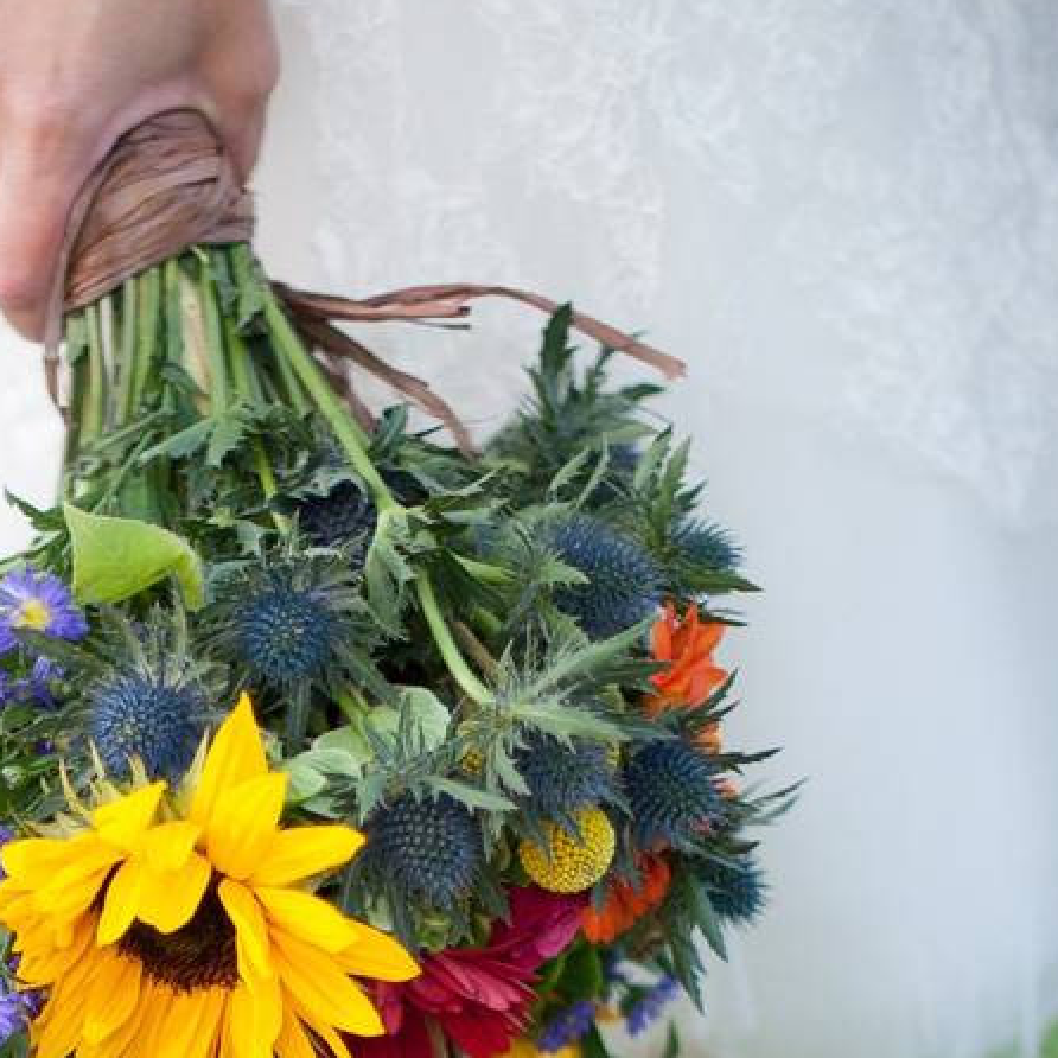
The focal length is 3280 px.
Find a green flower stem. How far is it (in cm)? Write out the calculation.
Position in the image: (375, 489)
Edges: (276, 304), (485, 703)
Span in the image = √((485 - 276)² + (703 - 304)²) = 450 px
Physical span ≈ 10.7 cm
Distance from the camera = focal length · physical span / span in the image = 3280 · 10.7 / 450 = 78.0 cm
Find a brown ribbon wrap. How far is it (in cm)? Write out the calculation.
Position in the image: (219, 209)
Edges: (77, 200), (679, 375)
Span in the image = √((679 - 77)² + (375 - 200)²) = 627 px
Physical span ≈ 15.6 cm
Distance from the camera = focal length · physical span / span in the image = 3280 · 15.6 / 627 = 81.6 cm
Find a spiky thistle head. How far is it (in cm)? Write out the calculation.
Position in the image: (150, 700)
Edges: (126, 776), (174, 622)
Span in the image = √((174 - 126)² + (776 - 622)²) = 161 px
Physical span ≈ 3.5 cm
Distance from the camera = focal length · physical span / span in the image = 3280 · 3.5 / 161 = 71.3 cm
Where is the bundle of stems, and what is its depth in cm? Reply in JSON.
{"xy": [171, 307], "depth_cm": 81.3}
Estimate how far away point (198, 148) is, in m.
0.820
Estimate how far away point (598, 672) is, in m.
0.720
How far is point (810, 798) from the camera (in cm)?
89.9
